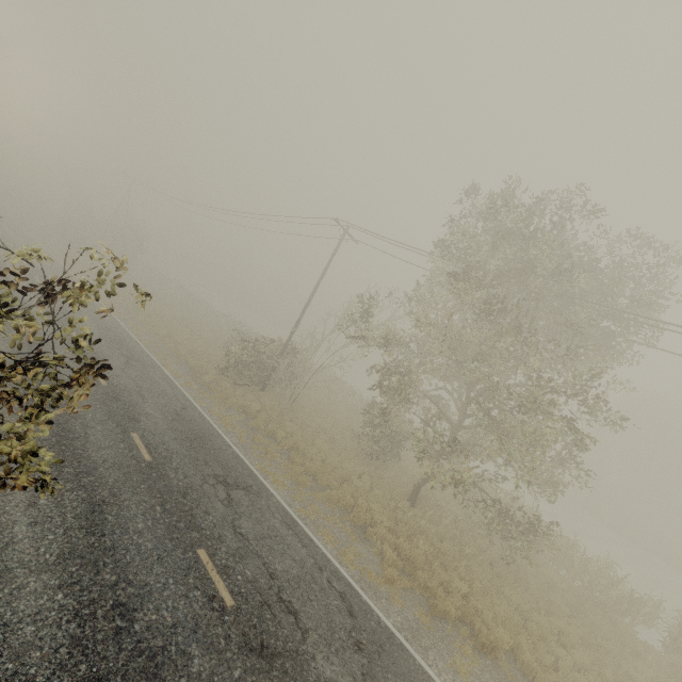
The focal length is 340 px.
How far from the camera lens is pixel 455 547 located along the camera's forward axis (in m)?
13.8

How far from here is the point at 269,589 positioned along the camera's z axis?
761 cm

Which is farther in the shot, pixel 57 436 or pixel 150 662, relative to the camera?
pixel 57 436

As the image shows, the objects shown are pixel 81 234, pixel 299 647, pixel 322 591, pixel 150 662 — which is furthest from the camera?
pixel 81 234

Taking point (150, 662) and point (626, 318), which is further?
point (626, 318)

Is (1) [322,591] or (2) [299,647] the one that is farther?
(1) [322,591]

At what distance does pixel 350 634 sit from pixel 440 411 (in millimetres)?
9947

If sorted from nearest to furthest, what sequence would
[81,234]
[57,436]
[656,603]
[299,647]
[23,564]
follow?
[23,564], [299,647], [57,436], [656,603], [81,234]

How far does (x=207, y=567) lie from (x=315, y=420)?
45.8 ft

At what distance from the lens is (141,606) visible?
604 cm

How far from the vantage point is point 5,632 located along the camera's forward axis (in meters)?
4.94

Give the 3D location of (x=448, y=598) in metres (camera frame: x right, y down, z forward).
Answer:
(3.16, 7.60, 10.07)

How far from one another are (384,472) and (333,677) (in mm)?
11455

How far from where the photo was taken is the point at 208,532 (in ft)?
27.5

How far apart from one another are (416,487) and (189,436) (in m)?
10.2

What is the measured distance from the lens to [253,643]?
6.30 metres

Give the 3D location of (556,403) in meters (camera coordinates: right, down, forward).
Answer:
(7.05, 2.04, 11.15)

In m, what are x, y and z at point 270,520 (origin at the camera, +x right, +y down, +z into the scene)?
(-2.08, 5.27, 10.01)

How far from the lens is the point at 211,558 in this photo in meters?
7.68

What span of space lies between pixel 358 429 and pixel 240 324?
23.3m

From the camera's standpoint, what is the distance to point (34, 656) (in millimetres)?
4816

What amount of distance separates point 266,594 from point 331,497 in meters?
5.93
